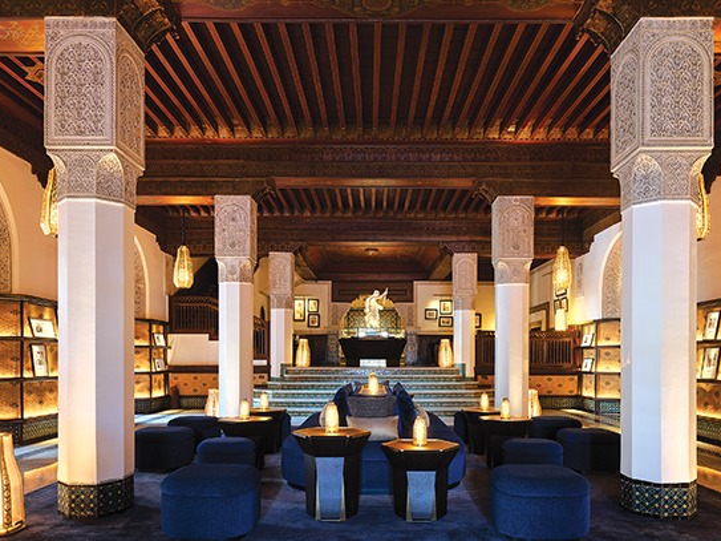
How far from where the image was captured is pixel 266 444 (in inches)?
283

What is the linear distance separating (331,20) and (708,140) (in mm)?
3189

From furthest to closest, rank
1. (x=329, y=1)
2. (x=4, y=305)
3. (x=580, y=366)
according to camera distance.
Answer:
(x=580, y=366) > (x=4, y=305) > (x=329, y=1)

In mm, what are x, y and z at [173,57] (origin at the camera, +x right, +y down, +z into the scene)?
(-1972, -2240, 6274)

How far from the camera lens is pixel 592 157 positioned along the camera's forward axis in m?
8.91

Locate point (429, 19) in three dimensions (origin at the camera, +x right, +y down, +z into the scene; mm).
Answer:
(597, -2168, 5094)

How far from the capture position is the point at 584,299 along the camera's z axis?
44.5 ft

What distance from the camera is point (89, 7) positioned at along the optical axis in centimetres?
453

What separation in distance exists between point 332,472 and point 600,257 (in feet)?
31.7

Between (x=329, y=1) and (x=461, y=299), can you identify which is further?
(x=461, y=299)

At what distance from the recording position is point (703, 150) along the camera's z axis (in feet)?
14.4

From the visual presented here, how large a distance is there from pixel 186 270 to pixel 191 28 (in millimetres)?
4678

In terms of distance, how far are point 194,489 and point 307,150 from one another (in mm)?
5890

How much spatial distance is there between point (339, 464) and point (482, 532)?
117 cm

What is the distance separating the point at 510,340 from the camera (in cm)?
902

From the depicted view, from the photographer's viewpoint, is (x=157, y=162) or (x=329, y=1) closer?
(x=329, y=1)

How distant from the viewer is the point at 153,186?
363 inches

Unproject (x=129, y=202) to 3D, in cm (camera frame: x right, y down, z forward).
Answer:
(-184, -54, 475)

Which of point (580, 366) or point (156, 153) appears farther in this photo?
point (580, 366)

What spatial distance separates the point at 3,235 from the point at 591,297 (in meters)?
11.2

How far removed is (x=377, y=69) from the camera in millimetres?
6404

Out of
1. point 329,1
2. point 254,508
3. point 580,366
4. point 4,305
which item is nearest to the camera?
point 254,508

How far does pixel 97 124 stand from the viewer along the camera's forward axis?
448 cm
